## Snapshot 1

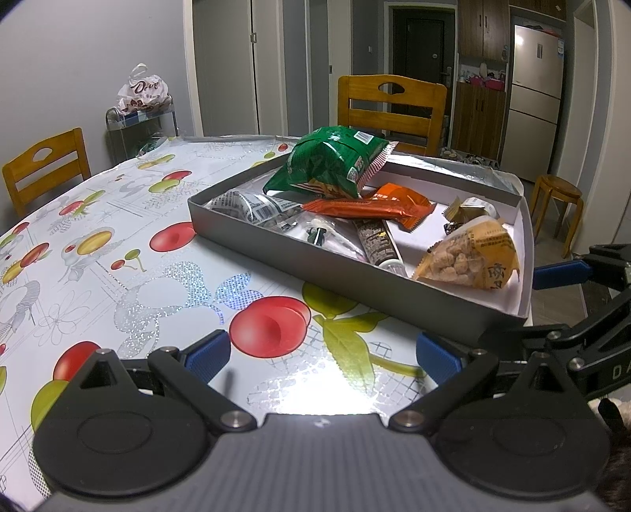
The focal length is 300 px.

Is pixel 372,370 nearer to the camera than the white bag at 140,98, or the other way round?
pixel 372,370
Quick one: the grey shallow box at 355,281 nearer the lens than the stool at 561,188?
yes
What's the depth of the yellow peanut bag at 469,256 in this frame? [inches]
approximately 7.2 inches
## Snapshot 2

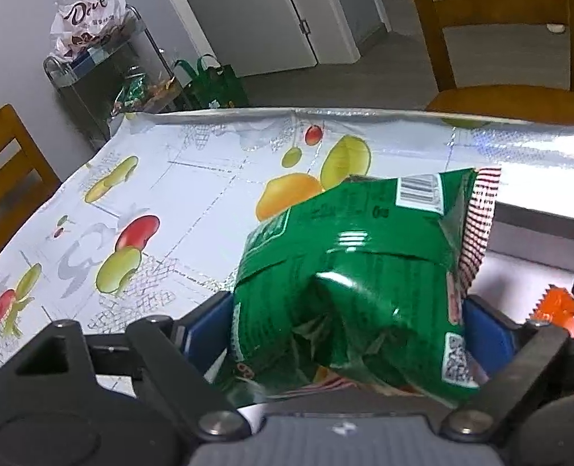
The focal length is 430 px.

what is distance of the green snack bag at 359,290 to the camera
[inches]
approximately 4.2 inches
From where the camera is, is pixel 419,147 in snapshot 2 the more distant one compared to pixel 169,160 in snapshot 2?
no
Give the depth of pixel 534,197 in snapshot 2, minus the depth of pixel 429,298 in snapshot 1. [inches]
1.3 inches
